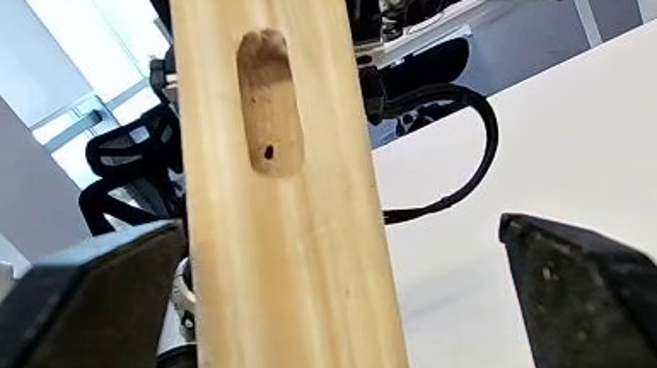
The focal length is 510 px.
Looking at the picture, what's the actual width of the oval mortise? Answer in cm. A rough figure will do. Reply in plain English. The span of the oval mortise from edge to edge is 1 cm.
